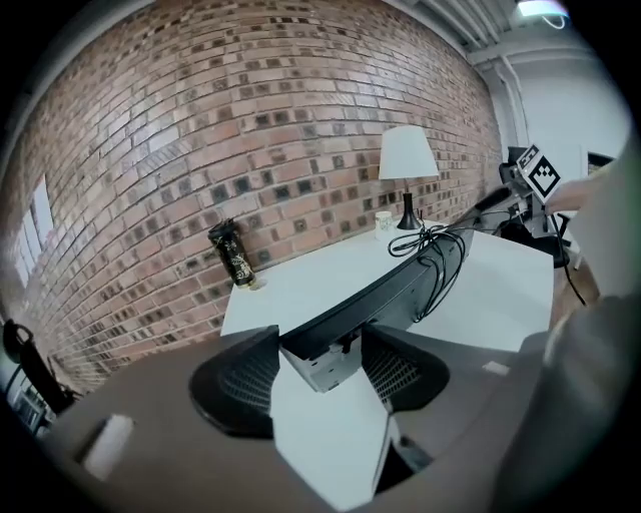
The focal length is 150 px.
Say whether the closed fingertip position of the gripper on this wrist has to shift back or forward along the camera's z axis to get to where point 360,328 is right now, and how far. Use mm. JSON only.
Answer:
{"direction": "back", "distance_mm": 24}

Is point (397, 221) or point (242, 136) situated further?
point (397, 221)

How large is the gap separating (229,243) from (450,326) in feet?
1.623

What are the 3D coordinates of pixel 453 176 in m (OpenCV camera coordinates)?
(0.872, -0.504, 0.732)

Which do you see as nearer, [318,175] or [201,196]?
[201,196]

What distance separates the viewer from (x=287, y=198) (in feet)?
1.550

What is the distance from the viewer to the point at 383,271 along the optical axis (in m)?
0.348

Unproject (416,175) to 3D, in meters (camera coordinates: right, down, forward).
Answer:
(0.295, -0.239, 0.386)

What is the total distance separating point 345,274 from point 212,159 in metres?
0.509

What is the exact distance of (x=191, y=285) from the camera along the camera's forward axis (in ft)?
1.437

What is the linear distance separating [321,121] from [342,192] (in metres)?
0.264

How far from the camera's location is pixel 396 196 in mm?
616

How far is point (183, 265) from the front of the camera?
0.410 m

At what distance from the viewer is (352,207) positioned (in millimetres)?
560

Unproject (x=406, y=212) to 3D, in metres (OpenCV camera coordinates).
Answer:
(0.335, -0.159, 0.529)

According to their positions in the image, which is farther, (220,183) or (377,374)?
(220,183)

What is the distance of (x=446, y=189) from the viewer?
734 mm

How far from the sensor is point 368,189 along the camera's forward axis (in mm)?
559

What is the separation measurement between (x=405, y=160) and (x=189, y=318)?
0.951 meters

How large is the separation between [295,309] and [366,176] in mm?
530

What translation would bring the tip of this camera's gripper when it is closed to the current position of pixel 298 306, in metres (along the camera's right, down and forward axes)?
(-0.052, 0.058, 0.200)

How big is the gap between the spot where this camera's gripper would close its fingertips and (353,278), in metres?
0.254

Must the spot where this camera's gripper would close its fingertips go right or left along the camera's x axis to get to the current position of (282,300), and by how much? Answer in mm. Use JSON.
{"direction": "left", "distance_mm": 94}

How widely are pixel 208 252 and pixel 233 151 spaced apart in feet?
1.080

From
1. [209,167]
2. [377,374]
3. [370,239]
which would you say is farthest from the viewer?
[370,239]

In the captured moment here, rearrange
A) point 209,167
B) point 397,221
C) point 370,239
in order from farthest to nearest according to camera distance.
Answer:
point 397,221, point 370,239, point 209,167

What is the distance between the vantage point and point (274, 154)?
414mm
